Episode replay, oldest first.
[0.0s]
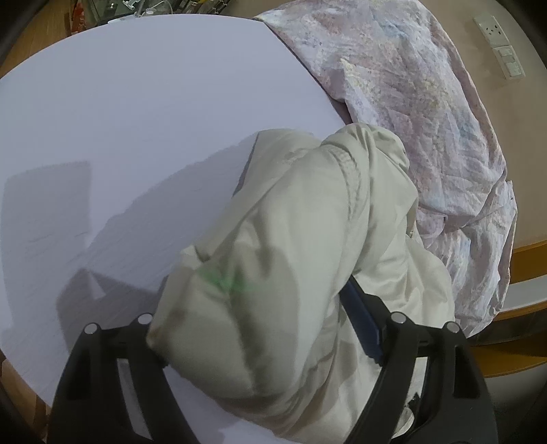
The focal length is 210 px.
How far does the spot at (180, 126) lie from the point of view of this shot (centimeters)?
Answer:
It's about 13.8 cm away.
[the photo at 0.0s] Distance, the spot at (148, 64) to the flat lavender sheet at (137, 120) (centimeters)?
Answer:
It's about 6.8 cm.
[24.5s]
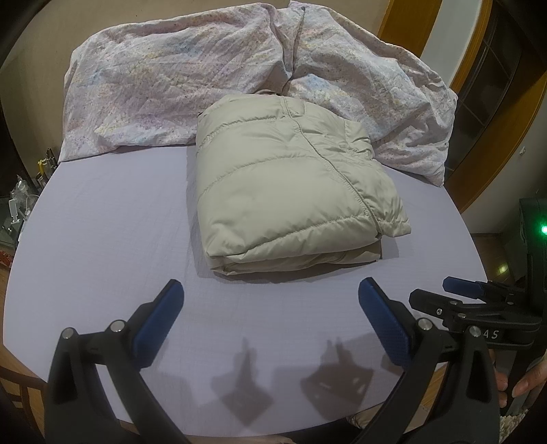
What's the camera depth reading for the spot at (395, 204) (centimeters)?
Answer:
Depth: 25.5 cm.
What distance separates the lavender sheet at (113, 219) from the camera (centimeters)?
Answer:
Its depth is about 26.4 cm.
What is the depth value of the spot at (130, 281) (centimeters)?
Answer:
Maybe 22.1 cm.
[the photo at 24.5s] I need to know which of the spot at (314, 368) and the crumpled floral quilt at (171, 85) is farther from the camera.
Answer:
The crumpled floral quilt at (171, 85) is the more distant one.
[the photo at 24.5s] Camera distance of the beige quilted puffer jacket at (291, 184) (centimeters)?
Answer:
I'd estimate 22.9 cm.
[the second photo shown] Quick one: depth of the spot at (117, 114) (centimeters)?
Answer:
The spot at (117, 114) sits about 31.8 cm away.
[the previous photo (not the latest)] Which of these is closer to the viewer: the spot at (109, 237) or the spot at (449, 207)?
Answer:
The spot at (109, 237), I think.
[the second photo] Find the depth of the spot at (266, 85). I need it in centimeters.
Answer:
Depth: 38.9 cm.
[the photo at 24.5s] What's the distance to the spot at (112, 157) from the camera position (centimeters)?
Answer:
About 34.4 cm from the camera.
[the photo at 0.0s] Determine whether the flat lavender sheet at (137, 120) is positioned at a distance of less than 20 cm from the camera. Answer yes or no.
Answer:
yes
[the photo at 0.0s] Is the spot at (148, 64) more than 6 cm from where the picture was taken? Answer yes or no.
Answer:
yes
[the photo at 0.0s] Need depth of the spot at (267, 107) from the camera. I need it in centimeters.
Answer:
Estimated at 19.9 cm.
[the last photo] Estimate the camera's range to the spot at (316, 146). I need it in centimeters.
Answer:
About 26.7 cm.
